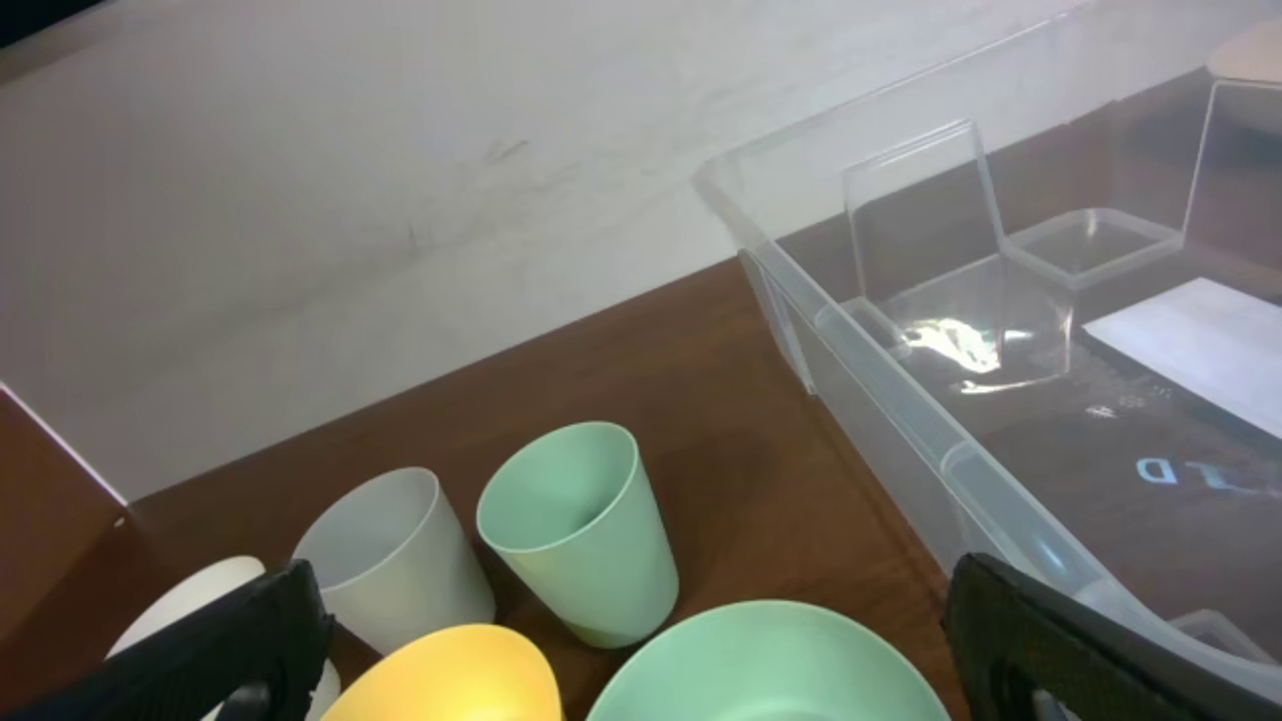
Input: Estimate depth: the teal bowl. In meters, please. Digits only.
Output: 0.242
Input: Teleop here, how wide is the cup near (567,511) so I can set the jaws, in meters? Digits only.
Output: 0.067
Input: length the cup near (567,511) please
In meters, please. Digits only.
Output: 0.102
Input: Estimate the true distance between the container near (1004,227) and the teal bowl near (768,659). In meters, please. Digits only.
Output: 0.356
